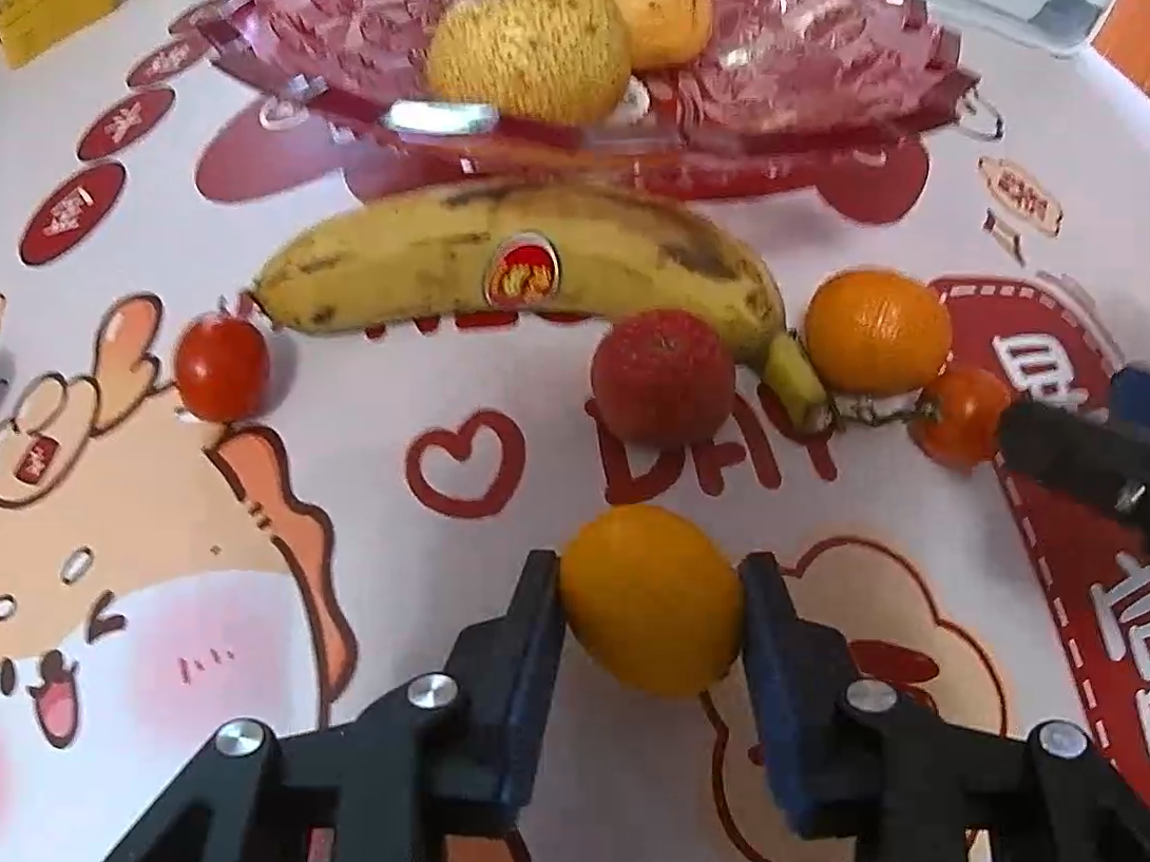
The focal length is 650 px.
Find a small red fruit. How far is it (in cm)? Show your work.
Position in the image: (665, 377)
Edges: (591, 378), (734, 378)
Apparent span = 734 − 591 = 143 px
Real span ≈ 3.3 cm
Depth = focal length × real span ÷ apparent span = 650 × 3.3 ÷ 143 = 15.0 cm
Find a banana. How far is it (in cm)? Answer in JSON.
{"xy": [483, 244], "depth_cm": 15.5}
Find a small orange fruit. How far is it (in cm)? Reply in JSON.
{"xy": [876, 329], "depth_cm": 15.6}
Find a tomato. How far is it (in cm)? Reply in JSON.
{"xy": [958, 434], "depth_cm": 15.8}
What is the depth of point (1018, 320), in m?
0.216
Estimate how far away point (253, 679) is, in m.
0.115
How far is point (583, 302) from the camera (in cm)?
16.9
